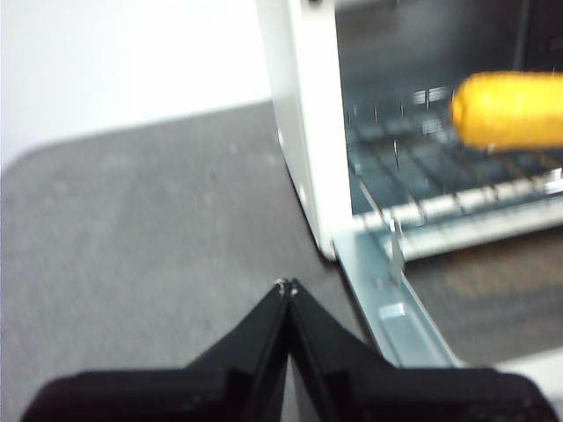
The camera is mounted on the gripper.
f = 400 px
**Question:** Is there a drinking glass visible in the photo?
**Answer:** No, there is not.

**Question:** What's the distance between the corn near (515,109) and the spot at pixel (269,398)? (in cm) Round it.
**Answer:** 24 centimetres

**Question:** Depth to the corn near (515,109), please. (in cm) Round it.
**Answer:** 25 centimetres

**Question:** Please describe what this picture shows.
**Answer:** The picture shows a dark gripper in front of an open, white-framed appliance that resembles a toaster oven, with a rounded yellow object on its wire rack and a grey surface to the left.

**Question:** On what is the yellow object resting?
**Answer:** The yellow object is resting on a wire rack inside a white-framed appliance.

**Question:** Estimate depth: the spot at pixel (332,307). (in cm) Round it.
**Answer:** 28 centimetres

